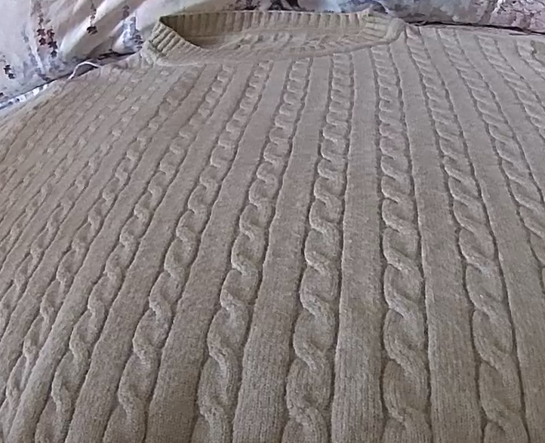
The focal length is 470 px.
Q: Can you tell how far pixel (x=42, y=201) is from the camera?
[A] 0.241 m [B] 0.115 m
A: [A] 0.241 m
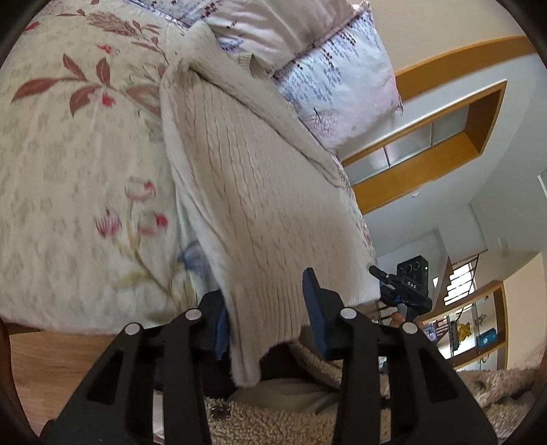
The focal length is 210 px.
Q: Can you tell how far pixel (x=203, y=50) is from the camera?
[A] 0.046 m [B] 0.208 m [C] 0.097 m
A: [B] 0.208 m
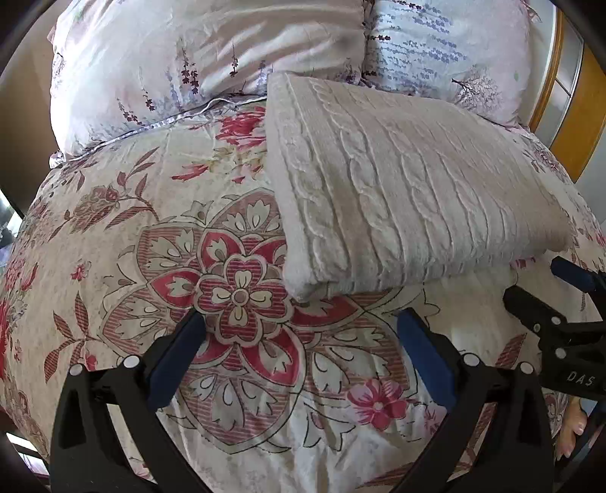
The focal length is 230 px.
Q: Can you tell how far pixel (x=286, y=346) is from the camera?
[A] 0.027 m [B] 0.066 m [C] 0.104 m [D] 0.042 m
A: [C] 0.104 m
